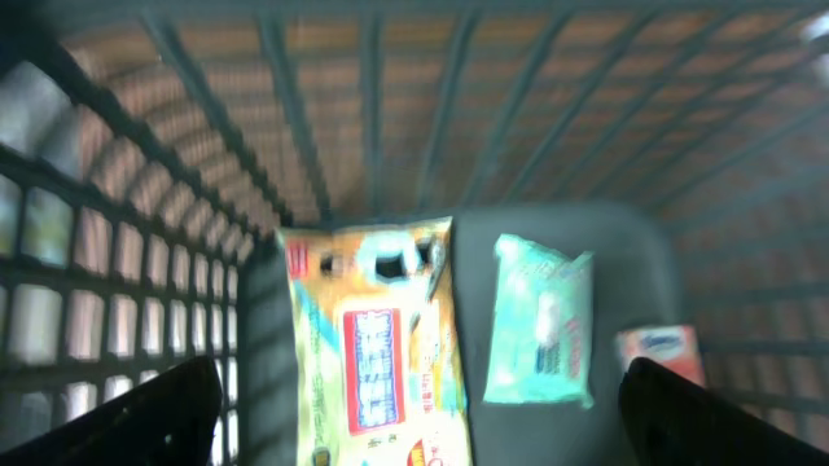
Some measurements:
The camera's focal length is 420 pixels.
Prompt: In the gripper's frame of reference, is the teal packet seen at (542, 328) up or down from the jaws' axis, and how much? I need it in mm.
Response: Down: 133 mm.

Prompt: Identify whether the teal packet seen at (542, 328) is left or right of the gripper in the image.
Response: Right.

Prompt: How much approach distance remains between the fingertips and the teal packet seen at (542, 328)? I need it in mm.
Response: 185 mm.

